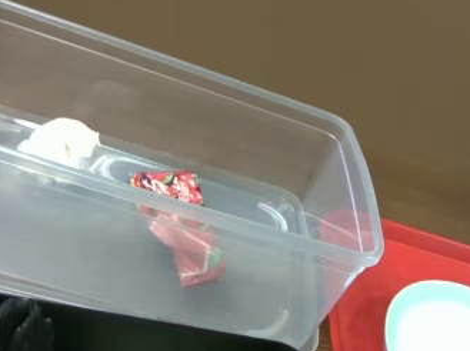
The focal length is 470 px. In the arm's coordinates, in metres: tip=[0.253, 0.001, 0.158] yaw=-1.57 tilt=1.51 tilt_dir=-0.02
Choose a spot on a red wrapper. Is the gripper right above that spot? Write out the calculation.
Red wrapper: at (183, 234)
Where the gripper would land: below the picture
Error right in the picture ≈ -0.017 m
Error up in the picture ≈ 0.122 m
Picture right, in the arm's axes = (cos(yaw), sin(yaw)) = (cos(-1.57), sin(-1.57)) = (0.001, -1.000)
Picture up, in the arm's axes = (-sin(yaw), cos(yaw)) = (1.000, 0.001)
Move = error right × picture right + error up × picture up = -0.017 × (0.001, -1.000) + 0.122 × (1.000, 0.001) = (0.122, 0.017) m
New position = tip + move = (0.253, 0.001) + (0.122, 0.017) = (0.375, 0.018) m
Distance to move = √(0.122² + 0.017²) = 0.123 m
Lined up (within 0.02 m)? 0.123 ≥ 0.02, so no
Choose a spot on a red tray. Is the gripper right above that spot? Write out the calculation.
Red tray: at (422, 257)
Where the gripper would land: below the picture
Error right in the picture ≈ 0.213 m
Error up in the picture ≈ 0.276 m
Picture right, in the arm's axes = (cos(yaw), sin(yaw)) = (cos(-1.57), sin(-1.57)) = (0.001, -1.000)
Picture up, in the arm's axes = (-sin(yaw), cos(yaw)) = (1.000, 0.001)
Move = error right × picture right + error up × picture up = 0.213 × (0.001, -1.000) + 0.276 × (1.000, 0.001) = (0.276, -0.213) m
New position = tip + move = (0.253, 0.001) + (0.276, -0.213) = (0.529, -0.212) m
Distance to move = √(0.276² + (-0.213)²) = 0.349 m
Lined up (within 0.02 m)? 0.349 ≥ 0.02, so no
